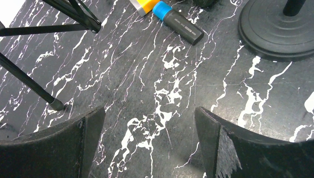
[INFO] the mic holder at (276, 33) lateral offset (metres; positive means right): 0.156
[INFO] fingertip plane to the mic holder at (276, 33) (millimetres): 96
